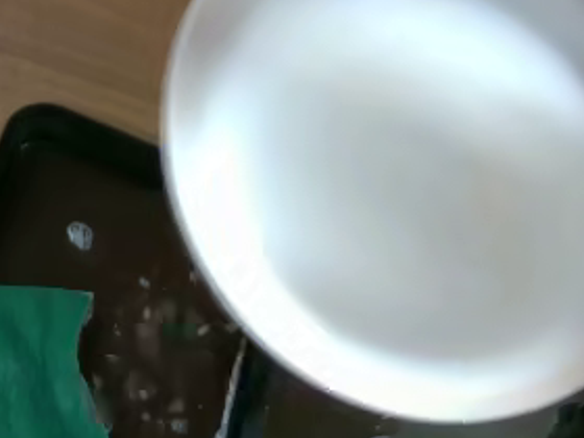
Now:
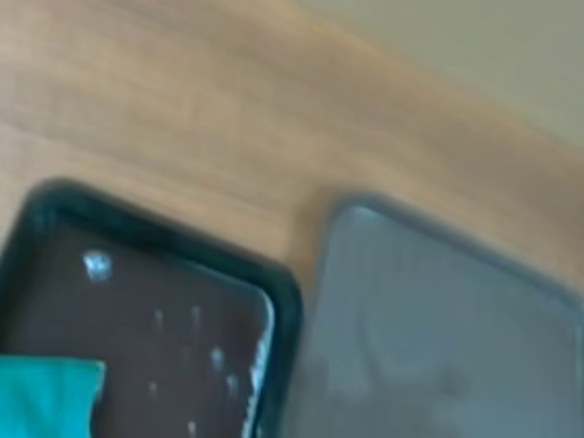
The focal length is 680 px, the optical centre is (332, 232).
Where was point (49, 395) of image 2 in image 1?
[36, 325]
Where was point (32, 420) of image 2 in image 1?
[19, 348]
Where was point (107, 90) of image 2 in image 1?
[92, 13]
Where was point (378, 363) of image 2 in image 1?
hidden
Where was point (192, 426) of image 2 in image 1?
[181, 347]
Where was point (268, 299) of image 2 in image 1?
hidden
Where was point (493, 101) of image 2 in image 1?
hidden
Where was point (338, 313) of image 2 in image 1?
hidden
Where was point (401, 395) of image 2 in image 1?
hidden
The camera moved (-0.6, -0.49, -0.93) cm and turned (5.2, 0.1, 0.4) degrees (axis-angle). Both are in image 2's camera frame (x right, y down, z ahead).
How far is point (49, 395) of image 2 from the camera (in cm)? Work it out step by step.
Match in image 1: (36, 325)
Lens distortion: small
Corrected for the turn = (36, 325) rotated by (-5.2, -0.1, -0.4) degrees = (30, 391)
Disparity in x = 30 - 49 = -19 px
Pixels from centre = 30 - 332 = -302 px
Depth = (focal length * move right - pixels from centre * move ahead) / disparity = (680 * (-0.6) - (-302) * (-0.93)) / (-19) = (-408 - 280.86) / (-19) = -688.86 / (-19) = 36.3 cm
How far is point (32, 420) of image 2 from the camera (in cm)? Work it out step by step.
Match in image 1: (19, 348)
Lens distortion: small
Corrected for the turn = (19, 348) rotated by (-5.2, -0.1, -0.4) degrees = (12, 415)
Disparity in x = 12 - 32 = -20 px
Pixels from centre = 12 - 332 = -320 px
Depth = (focal length * move right - pixels from centre * move ahead) / disparity = (680 * (-0.6) - (-320) * (-0.93)) / (-20) = (-408 - 297.6) / (-20) = -705.6 / (-20) = 35.3 cm
